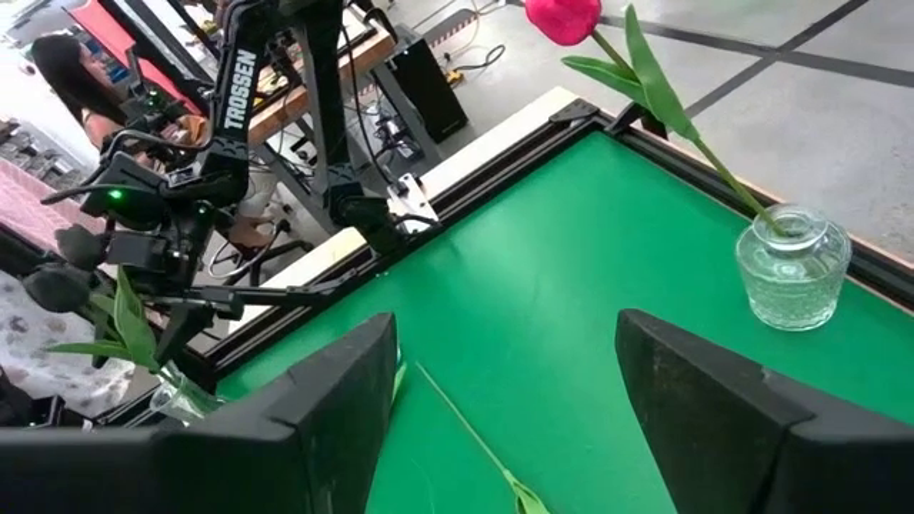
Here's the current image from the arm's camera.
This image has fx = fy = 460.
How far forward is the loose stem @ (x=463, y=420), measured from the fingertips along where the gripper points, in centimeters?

30.2 cm

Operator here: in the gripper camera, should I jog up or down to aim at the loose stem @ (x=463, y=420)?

down

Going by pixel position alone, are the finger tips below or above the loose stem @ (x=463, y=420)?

above

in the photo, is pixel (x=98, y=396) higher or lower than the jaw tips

lower

